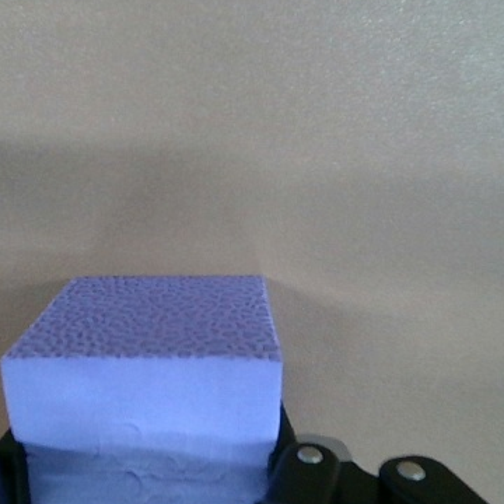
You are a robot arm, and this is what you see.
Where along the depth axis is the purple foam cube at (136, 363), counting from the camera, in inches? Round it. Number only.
4
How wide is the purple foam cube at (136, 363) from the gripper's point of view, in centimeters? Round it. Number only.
6
